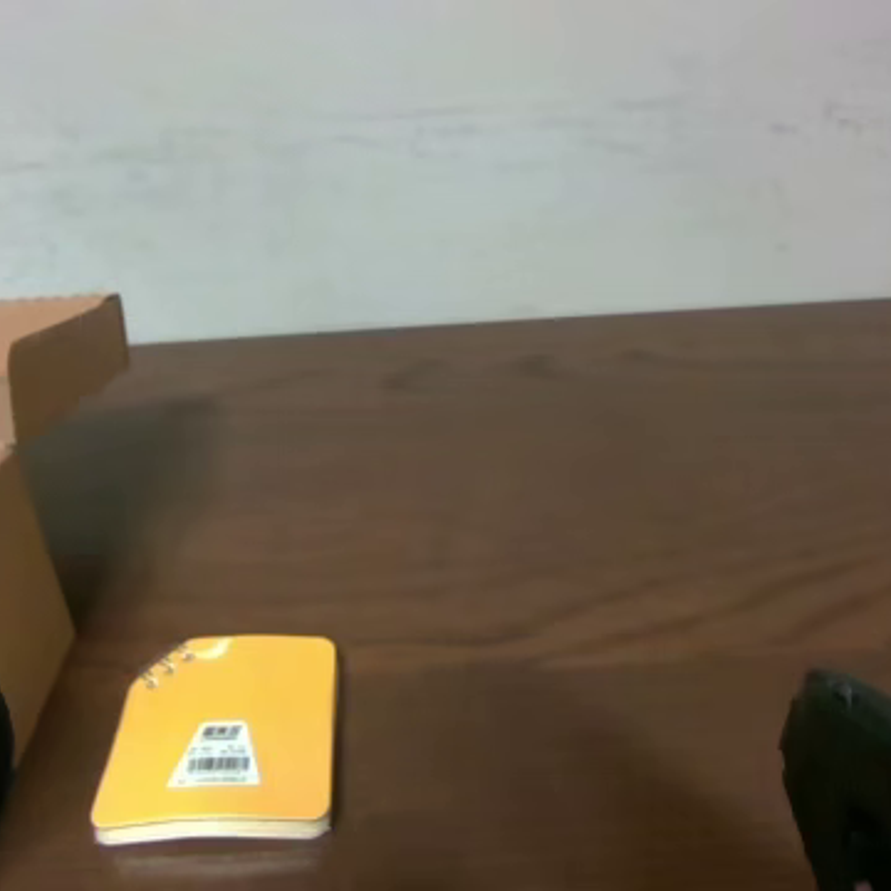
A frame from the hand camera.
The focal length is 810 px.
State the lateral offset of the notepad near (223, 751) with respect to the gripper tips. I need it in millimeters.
Estimate: 59 mm to the left.
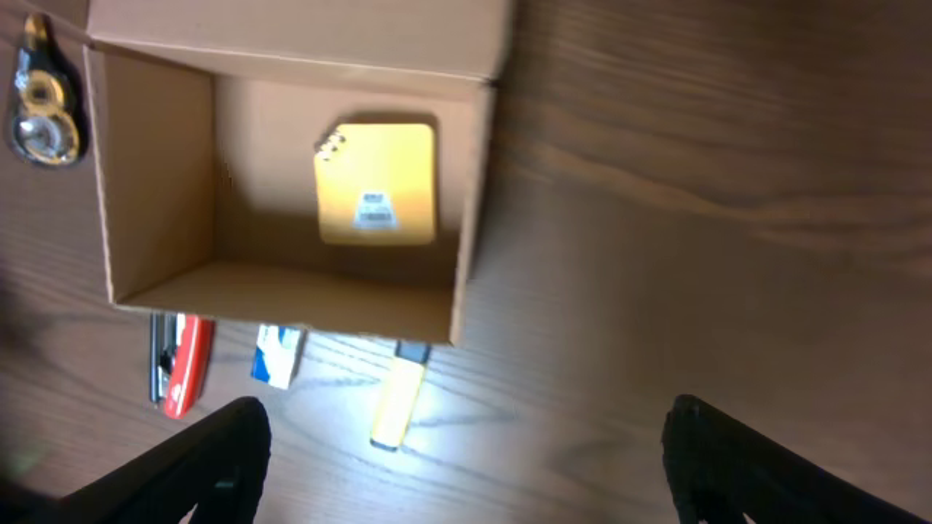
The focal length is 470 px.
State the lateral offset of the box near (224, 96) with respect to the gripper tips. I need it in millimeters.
Estimate: 162 mm to the left.
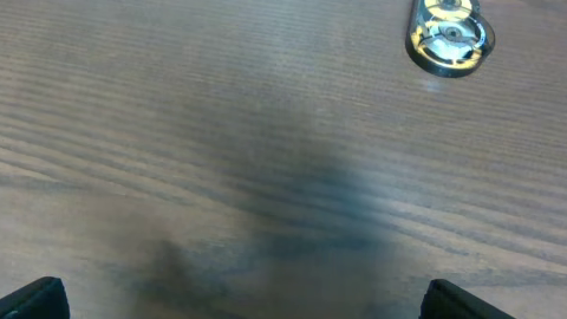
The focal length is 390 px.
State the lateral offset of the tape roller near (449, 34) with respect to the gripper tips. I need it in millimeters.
Estimate: 123 mm to the right.
